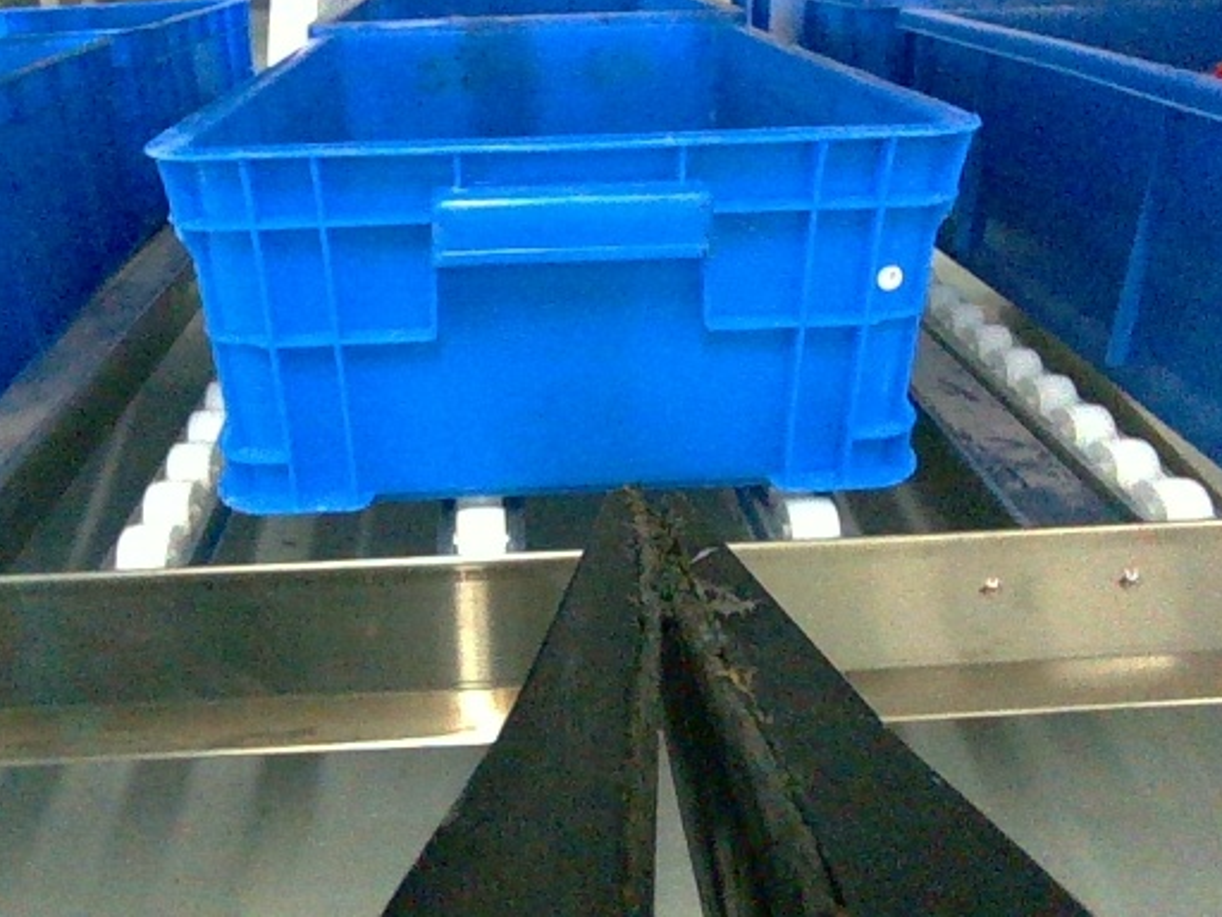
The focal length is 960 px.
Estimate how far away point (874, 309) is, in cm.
38.1
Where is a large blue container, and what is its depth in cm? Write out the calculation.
Position in the image: (574, 254)
Endpoints: (200, 275), (932, 243)
Span in the image = √((932 − 200)² + (275 − 243)²) = 733 px
True span ≈ 28.2 cm
Distance from the camera = focal length × true span ÷ span in the image = 960 × 28.2 ÷ 733 = 36.9 cm
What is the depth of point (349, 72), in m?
0.714
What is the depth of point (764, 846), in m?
0.062
